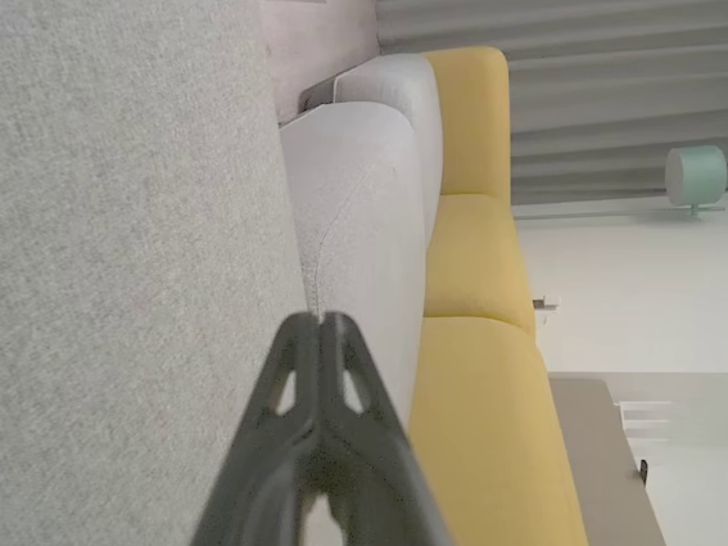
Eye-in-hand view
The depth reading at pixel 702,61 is 3.37 m.
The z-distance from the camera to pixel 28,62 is 0.16 m.
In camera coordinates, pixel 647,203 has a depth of 3.57 m.
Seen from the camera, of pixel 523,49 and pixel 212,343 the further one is pixel 523,49.
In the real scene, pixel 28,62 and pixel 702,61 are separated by 3.84 m, point to point.
